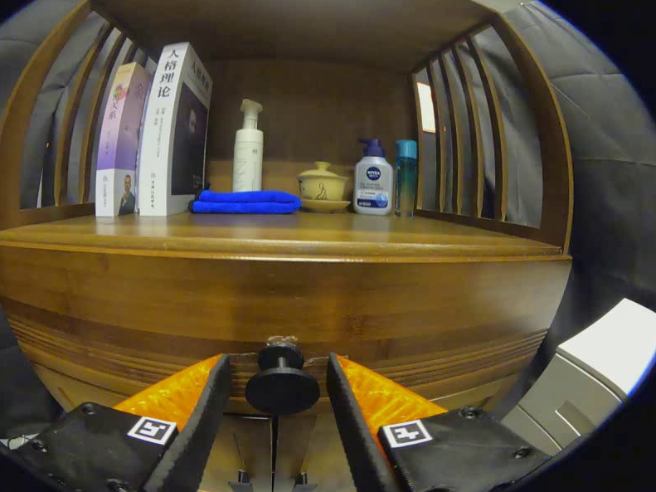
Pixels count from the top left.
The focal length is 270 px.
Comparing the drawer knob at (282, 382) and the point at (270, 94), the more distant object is the point at (270, 94).
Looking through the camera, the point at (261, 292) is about 5 inches away.
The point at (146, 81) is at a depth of 10 inches.
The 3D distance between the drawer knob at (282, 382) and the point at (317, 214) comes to 11 inches.
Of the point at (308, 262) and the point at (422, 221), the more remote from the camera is the point at (422, 221).
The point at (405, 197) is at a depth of 16 inches.
